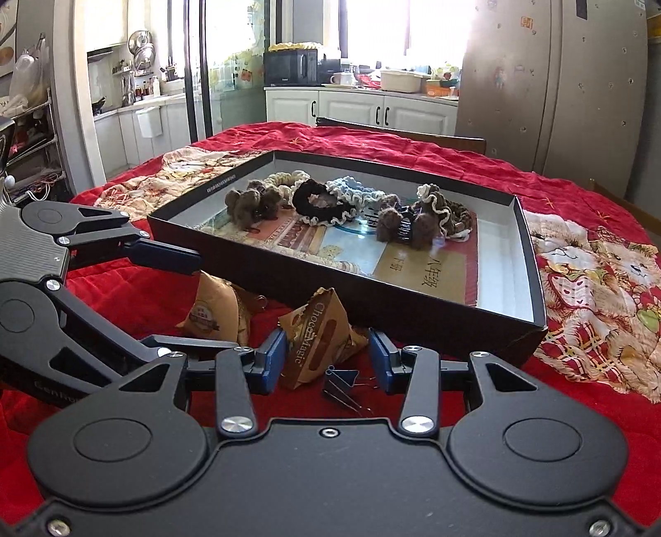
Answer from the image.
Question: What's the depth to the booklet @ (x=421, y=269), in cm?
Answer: It's roughly 23.9 cm from the lens.

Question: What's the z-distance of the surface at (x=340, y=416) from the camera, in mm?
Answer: 146 mm, roughly.

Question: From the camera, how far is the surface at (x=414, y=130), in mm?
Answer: About 1637 mm from the camera.

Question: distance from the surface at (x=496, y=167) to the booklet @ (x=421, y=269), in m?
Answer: Somewhere around 0.378 m.

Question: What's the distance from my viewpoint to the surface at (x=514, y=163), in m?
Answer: 1.146 m or so.

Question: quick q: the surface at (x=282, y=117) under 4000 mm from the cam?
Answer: Yes

